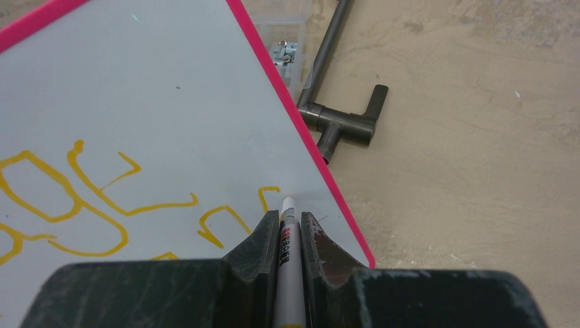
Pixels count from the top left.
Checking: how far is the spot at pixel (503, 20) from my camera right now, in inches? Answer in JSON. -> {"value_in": 13.3}
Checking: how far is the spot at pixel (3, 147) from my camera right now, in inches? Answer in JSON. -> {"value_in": 5.0}
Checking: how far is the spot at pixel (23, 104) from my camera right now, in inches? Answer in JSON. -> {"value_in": 4.8}
